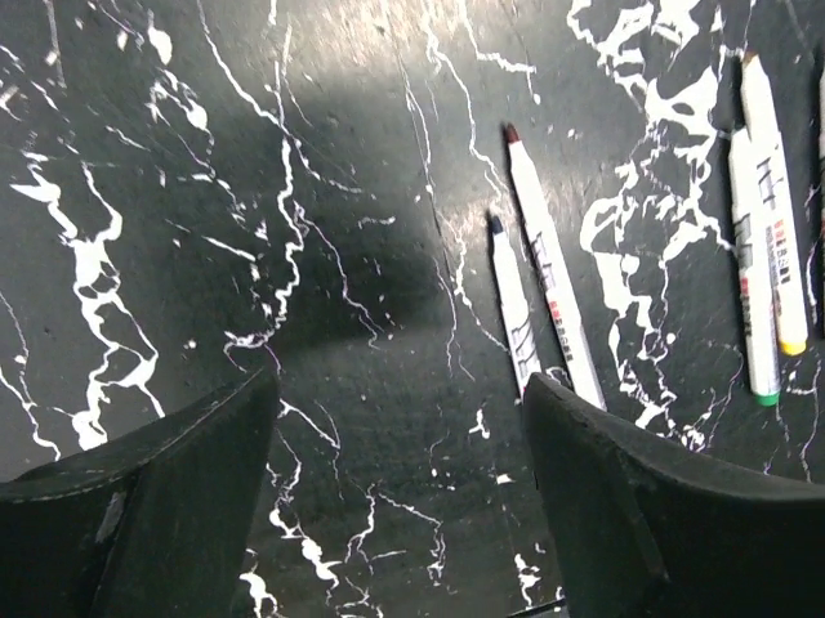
[request] Going 17 centimetres along the direction the fingers point: short of the white pen located at (757, 99) still? Yes or no?
[reply] no
[request] Is the white pen located at (757, 99) to the gripper's left or to its right?
[reply] right
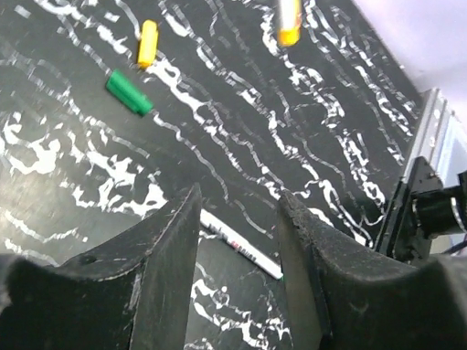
[request] Going 34 centimetres along the direction the fingers point: short of the green cap located at (118, 86) still? Yes or no?
[reply] no
[request] Is the white pen located at (209, 221) to the gripper's left or to its right?
[reply] left
